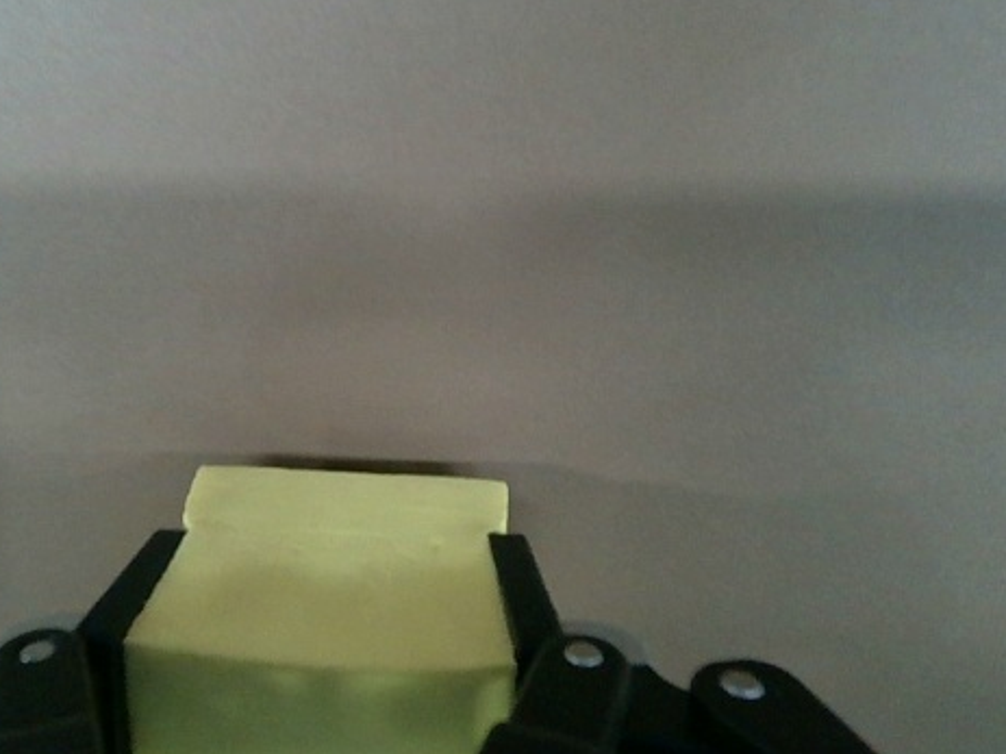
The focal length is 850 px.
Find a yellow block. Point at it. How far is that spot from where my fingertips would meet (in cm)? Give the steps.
Where the fingertips would meet: pixel (338, 599), depth ≈ 16.4 cm
Yellow block: pixel (320, 642), depth ≈ 11.8 cm
Ahead = object depth − fingertip depth = 11.8 − 16.4 = -4.6 cm
Right of the fingertips ≈ 0.0 cm
Down from the fingertips ≈ -1.1 cm
Straight-line distance = √(ahead² + right² + down²) = √((-4.6)² + 0.0² + (-1.1)²) = 4.7 cm
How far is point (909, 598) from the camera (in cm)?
18.7
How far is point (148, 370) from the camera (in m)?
0.181
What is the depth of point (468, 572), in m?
0.136
